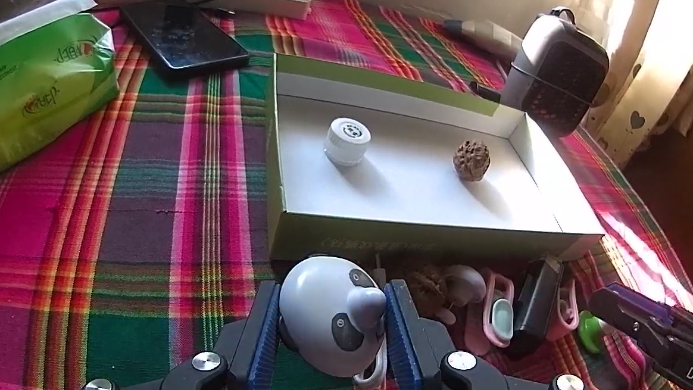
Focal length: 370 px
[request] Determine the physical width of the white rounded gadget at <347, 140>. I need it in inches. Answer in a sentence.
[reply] The white rounded gadget at <347, 140> is roughly 1.0 inches across.
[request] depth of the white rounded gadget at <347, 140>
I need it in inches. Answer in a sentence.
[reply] From where the picture was taken, the white rounded gadget at <347, 140> is about 8.7 inches away.
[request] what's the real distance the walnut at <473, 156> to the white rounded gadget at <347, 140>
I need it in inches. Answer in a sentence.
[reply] As the crow flies, the walnut at <473, 156> to the white rounded gadget at <347, 140> is 3.8 inches.
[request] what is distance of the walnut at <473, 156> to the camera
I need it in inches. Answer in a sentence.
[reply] The camera's distance to the walnut at <473, 156> comes out to 9.8 inches.
